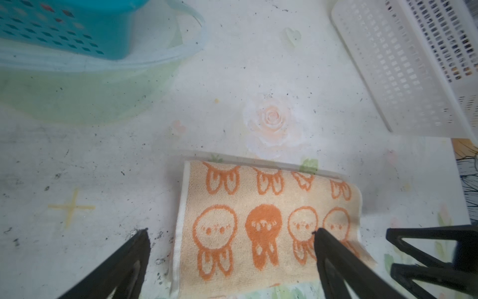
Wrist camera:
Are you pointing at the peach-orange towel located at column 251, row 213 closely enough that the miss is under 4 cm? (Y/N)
N

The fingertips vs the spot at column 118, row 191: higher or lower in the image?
The fingertips are lower in the image.

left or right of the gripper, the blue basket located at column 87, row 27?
Left for the blue basket located at column 87, row 27.

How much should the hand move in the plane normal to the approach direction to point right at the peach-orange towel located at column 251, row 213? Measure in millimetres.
Move 23 mm right and 69 mm down.

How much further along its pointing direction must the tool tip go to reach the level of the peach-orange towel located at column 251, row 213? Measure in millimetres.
Close to 81 mm.

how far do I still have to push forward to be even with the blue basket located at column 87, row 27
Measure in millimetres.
Roughly 91 mm ahead of the tips.

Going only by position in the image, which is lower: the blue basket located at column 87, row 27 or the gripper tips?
In the image, the gripper tips appear lower than the blue basket located at column 87, row 27.

